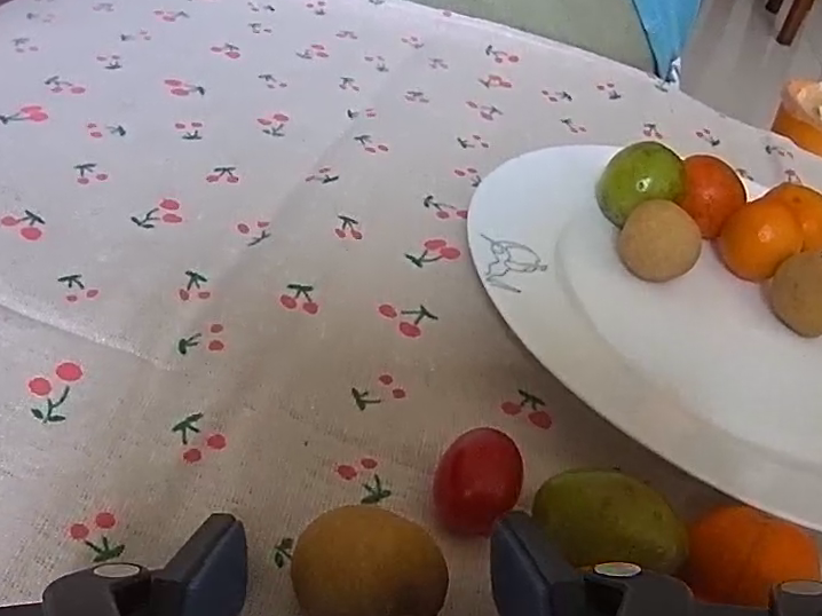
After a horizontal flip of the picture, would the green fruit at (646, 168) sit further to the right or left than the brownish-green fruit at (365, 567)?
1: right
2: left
2
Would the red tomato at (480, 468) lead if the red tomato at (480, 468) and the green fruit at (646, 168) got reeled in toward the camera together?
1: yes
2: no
1
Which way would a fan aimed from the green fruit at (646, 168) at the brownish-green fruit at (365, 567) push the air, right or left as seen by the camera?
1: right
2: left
2
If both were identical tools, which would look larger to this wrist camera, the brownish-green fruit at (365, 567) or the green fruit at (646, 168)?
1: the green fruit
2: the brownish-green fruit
2
